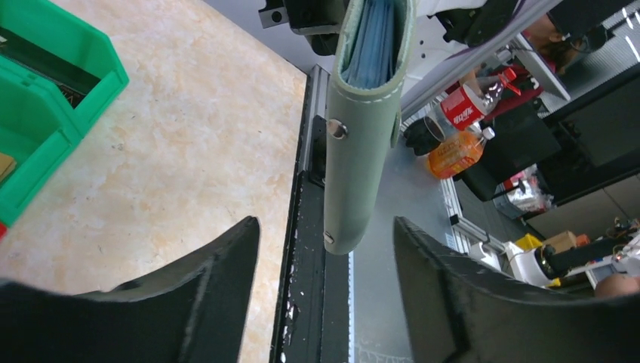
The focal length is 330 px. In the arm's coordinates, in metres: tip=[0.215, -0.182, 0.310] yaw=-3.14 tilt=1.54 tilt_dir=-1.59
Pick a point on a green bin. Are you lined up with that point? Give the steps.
Green bin: pixel (45, 98)
Spot straight below the gripper: (164, 343)
Gap right in the image ≈ -0.188 m
Gap up in the image ≈ 0.185 m
Image right, in the arm's axes = (cos(yaw), sin(yaw)) = (cos(-3.14), sin(-3.14)) = (-1.000, -0.002)
Image up, in the arm's axes = (-sin(yaw), cos(yaw)) = (0.002, -1.000)
Move = gap right × image right + gap up × image up = -0.188 × (-1.000, -0.002) + 0.185 × (0.002, -1.000) = (0.188, -0.185) m
Goal = tip + move = (0.215, -0.182) + (0.188, -0.185) = (0.403, -0.367) m
Length of the move = √(0.188² + (-0.185)²) = 0.264 m
Lined up (within 0.02 m)? 0.264 ≥ 0.02, so no
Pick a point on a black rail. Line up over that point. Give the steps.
Black rail: pixel (302, 227)
Spot straight below the gripper: (164, 343)
Gap right in the image ≈ 0.172 m
Gap up in the image ≈ 0.208 m
Image right, in the arm's axes = (cos(yaw), sin(yaw)) = (cos(-3.14), sin(-3.14)) = (-1.000, -0.002)
Image up, in the arm's axes = (-sin(yaw), cos(yaw)) = (0.002, -1.000)
Move = gap right × image right + gap up × image up = 0.172 × (-1.000, -0.002) + 0.208 × (0.002, -1.000) = (-0.172, -0.208) m
Goal = tip + move = (0.215, -0.182) + (-0.172, -0.208) = (0.043, -0.390) m
Length of the move = √((-0.172)² + (-0.208)²) = 0.270 m
Lined up already (within 0.02 m)? 0.270 ≥ 0.02, so no
